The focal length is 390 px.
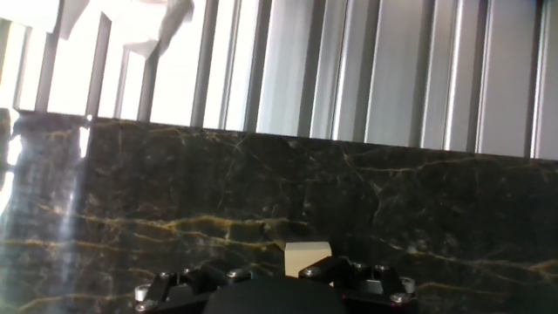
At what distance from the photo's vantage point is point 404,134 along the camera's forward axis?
287 mm

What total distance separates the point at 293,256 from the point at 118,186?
5.68 inches

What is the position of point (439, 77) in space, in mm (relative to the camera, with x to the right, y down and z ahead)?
(116, -56, 290)

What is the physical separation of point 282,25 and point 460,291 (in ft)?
0.755

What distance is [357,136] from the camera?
11.37 inches

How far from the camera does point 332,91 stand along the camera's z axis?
29.2 centimetres

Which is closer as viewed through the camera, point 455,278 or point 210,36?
point 455,278

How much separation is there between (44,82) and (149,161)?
104 millimetres

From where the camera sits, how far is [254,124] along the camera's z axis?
0.962ft

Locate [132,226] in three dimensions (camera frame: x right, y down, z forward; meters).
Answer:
(-0.109, 0.054, 0.290)

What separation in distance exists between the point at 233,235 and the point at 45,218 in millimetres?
141

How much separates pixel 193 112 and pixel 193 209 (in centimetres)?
7.3

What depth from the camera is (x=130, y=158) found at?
11.59 inches

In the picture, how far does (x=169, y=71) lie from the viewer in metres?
0.299

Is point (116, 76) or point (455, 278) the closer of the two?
point (455, 278)

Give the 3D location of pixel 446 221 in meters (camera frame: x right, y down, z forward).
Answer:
(0.116, 0.048, 0.279)

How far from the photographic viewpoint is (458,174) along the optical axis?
28.2 centimetres

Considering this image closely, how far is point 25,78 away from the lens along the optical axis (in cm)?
30.4

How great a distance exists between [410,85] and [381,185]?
0.077 metres

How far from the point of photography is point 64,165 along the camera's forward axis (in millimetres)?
296
